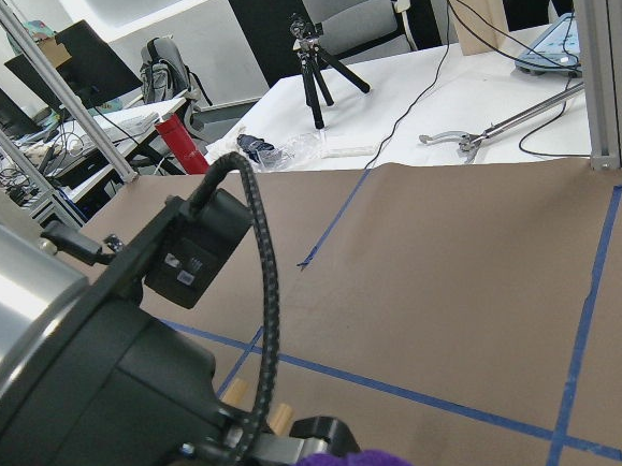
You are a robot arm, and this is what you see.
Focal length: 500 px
distance from camera to the point at x=472, y=276? Round it.

approx. 0.63 m

Which lies at a shorter distance from the camera: the point at x=619, y=436 or the point at x=263, y=141?

the point at x=619, y=436

Range to the point at x=292, y=282? Round it.

approx. 0.77 m

